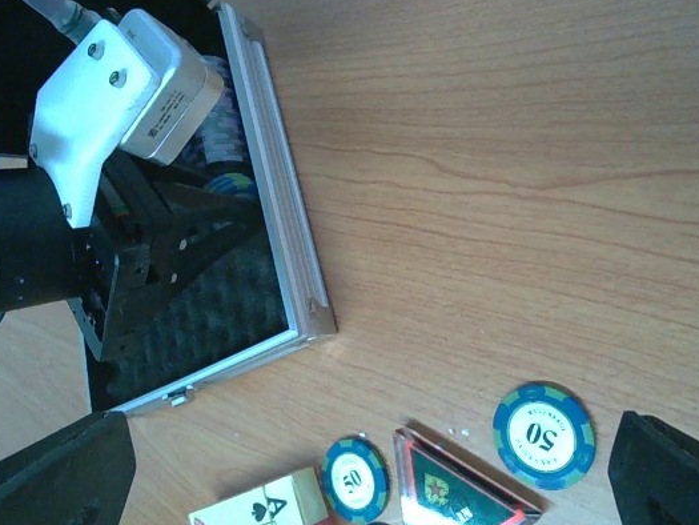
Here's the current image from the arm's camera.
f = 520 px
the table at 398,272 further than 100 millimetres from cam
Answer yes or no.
Yes
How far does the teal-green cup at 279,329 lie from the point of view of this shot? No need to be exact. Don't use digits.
Can't see any teal-green cup
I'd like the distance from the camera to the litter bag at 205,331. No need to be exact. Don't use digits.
Not visible
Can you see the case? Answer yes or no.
Yes
